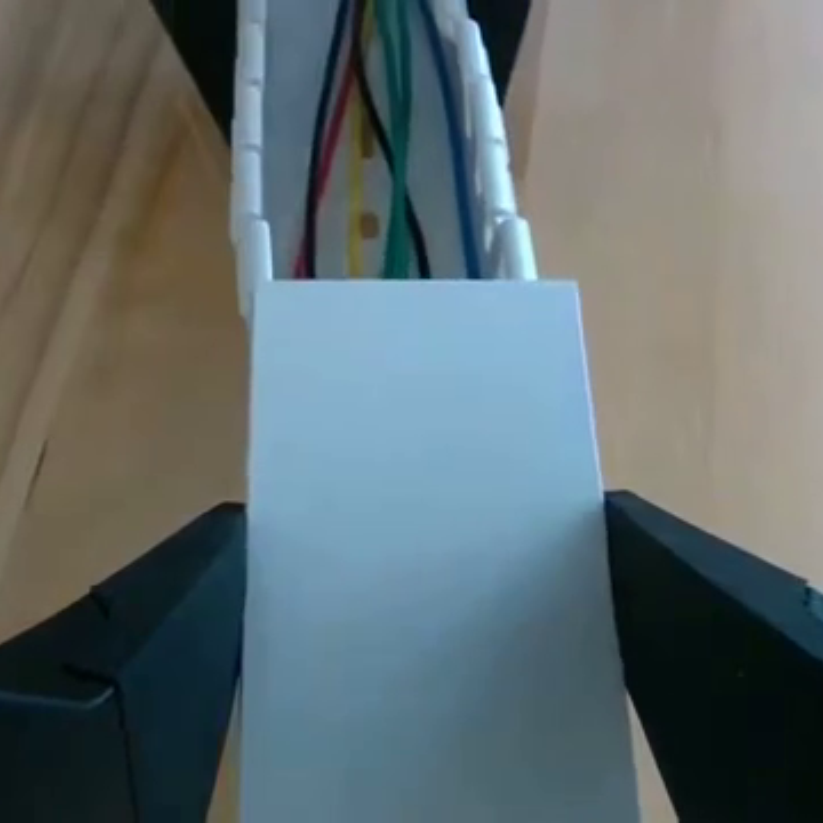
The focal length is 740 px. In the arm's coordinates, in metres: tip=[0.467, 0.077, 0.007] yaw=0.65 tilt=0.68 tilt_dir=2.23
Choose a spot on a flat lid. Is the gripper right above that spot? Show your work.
Flat lid: at (424, 504)
Where the gripper would land: (452, 538)
Offset right in the image ≈ -0.005 m
Offset up in the image ≈ 0.002 m
Image right, in the arm's axes = (cos(yaw), sin(yaw)) = (cos(0.65), sin(0.65)) = (0.796, 0.605)
Image up, in the arm's axes = (-sin(yaw), cos(yaw)) = (-0.605, 0.796)
Move = offset right × image right + offset up × image up = -0.005 × (0.796, 0.605) + 0.002 × (-0.605, 0.796) = (-0.005, -0.001) m
Target = tip + move = (0.467, 0.077) + (-0.005, -0.001) = (0.462, 0.076) m
Length of the move = √((-0.005)² + (-0.001)²) = 0.005 m
Lined up (within 0.02 m)? 0.005 < 0.02, so yes
